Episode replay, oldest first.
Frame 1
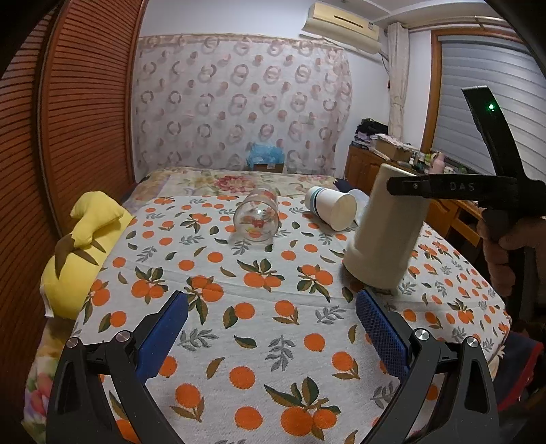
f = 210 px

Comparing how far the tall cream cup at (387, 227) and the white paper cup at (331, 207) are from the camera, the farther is the white paper cup.
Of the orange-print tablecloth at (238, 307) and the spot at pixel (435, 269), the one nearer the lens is the orange-print tablecloth at (238, 307).
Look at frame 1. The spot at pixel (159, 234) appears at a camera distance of 0.299 m.
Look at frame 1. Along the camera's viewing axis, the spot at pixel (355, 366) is 0.157 m out.
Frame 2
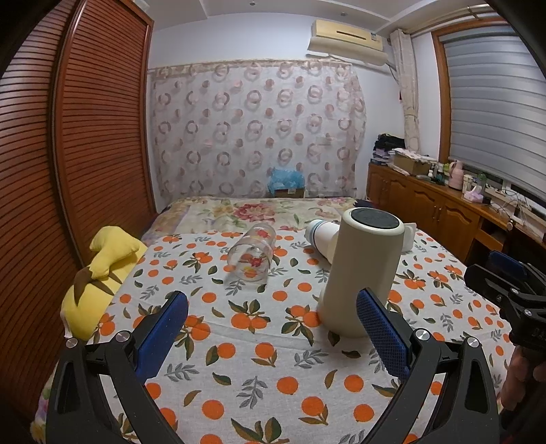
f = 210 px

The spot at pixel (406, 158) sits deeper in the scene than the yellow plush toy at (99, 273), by 1.157 m.
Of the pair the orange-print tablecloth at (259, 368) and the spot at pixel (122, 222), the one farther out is the spot at pixel (122, 222).
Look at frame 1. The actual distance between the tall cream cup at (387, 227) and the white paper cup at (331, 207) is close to 0.145 m.
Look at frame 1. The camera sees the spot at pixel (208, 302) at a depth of 0.207 m.
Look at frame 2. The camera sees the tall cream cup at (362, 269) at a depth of 0.185 m.
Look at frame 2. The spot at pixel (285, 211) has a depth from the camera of 1.331 m.
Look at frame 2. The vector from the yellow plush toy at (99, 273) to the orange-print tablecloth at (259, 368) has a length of 0.476 m.
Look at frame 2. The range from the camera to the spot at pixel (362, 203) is 1.486 m.
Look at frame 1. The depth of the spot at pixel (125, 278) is 0.211 m.
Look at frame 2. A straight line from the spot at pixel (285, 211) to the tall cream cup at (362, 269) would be 1.159 m long.
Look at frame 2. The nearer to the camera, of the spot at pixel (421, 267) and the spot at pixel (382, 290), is the spot at pixel (382, 290).
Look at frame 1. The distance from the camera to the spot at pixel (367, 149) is 1.984 m.
